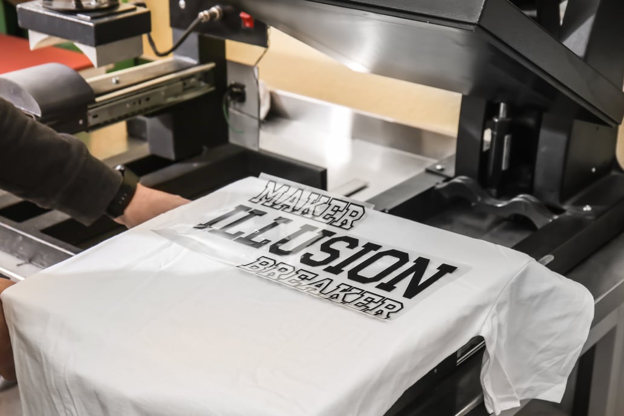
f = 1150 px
A straight line from the metal bracket located at (496, 205) to the wristwatch located at (123, 193) would be 0.5 m long.
